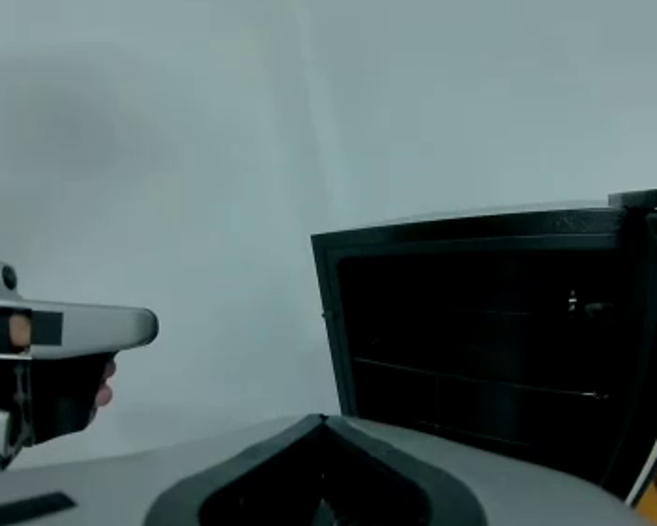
Query: What's the depth of the point at x=120, y=87 in this frame? Give it in m.
Result: It's 0.455 meters away.
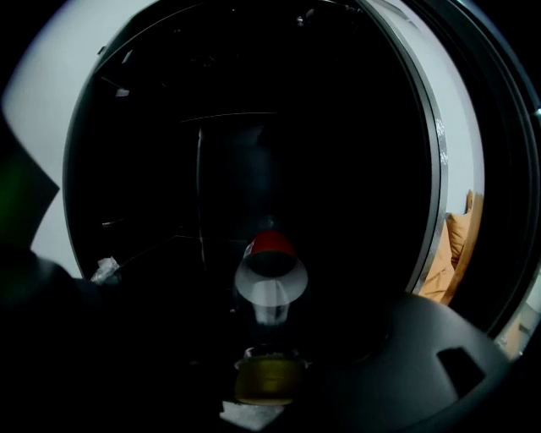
Query: What's the depth of the point at x=240, y=156 in this frame? Give it in m.
Result: It's 0.295 meters away.
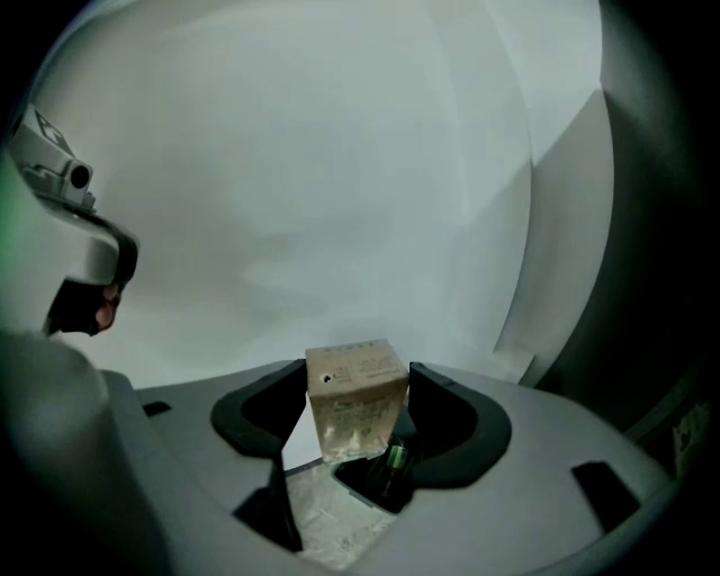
Query: What's the depth of the square-sided bottle at pixel x=354, y=401 in this frame? Give it in m.
Result: It's 0.075 meters away.
